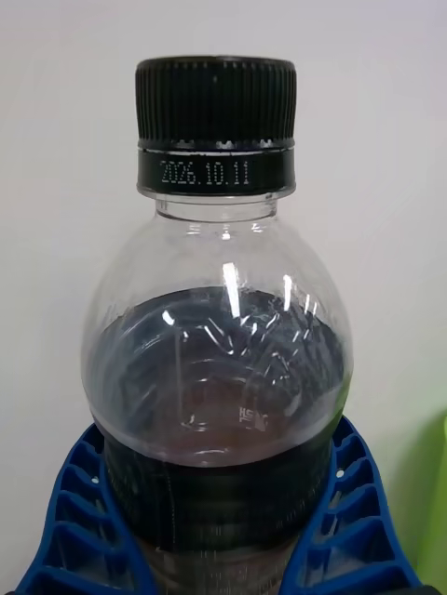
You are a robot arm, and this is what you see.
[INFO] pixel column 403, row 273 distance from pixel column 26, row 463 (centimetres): 26.4
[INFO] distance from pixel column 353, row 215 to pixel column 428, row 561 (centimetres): 30.5
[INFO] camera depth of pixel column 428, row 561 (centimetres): 31.0
